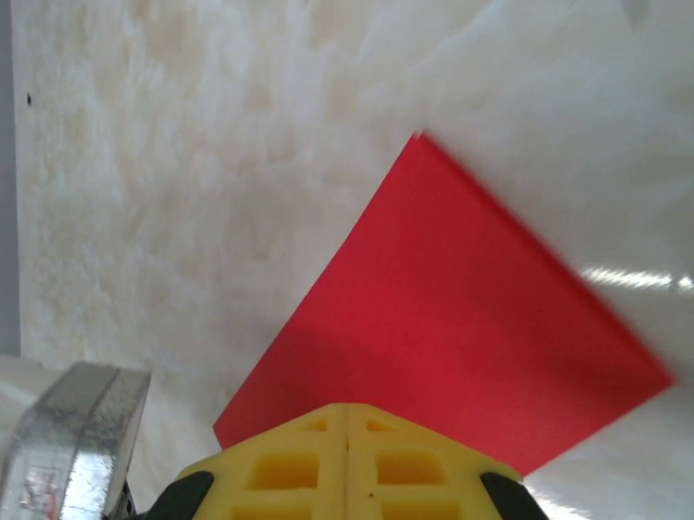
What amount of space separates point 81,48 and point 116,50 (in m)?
0.069

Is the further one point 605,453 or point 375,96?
point 375,96

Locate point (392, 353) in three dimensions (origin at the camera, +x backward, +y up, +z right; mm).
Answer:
(-148, -31, 15)

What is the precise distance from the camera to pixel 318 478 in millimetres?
63

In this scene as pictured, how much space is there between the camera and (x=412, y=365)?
0.143 m

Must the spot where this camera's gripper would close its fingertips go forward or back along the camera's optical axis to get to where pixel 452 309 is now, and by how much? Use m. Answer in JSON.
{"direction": "forward", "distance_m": 0.039}

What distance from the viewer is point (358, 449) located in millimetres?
70

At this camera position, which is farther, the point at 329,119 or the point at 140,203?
the point at 140,203

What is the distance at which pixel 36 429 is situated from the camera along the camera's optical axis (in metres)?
0.099

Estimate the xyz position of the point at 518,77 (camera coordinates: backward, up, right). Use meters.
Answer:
(-0.118, 0.052, 0.048)

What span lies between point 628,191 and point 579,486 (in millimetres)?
78

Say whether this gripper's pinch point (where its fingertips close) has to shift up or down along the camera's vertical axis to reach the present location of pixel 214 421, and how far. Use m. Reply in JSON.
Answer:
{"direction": "down", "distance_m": 0.049}

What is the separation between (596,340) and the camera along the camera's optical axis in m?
0.107

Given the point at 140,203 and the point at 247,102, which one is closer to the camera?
the point at 247,102

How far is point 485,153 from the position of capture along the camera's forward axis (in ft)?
0.410

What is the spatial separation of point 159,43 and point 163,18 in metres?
0.014

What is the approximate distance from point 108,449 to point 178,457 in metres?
0.177

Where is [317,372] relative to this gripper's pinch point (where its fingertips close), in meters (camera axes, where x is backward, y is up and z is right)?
(-0.080, -0.008, -0.013)

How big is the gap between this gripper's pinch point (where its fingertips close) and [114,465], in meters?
0.059

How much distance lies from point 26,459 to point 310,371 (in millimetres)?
99

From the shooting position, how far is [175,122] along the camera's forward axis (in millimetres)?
240

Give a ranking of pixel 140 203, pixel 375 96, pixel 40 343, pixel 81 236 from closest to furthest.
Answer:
pixel 375 96, pixel 140 203, pixel 81 236, pixel 40 343

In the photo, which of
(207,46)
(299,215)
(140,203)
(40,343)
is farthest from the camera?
(40,343)

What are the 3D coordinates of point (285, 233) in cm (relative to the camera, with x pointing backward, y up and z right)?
(-18.3, 1.3, -2.6)

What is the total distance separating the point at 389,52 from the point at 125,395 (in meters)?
0.138

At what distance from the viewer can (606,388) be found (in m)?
0.106

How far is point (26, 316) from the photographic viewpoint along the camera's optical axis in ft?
1.581
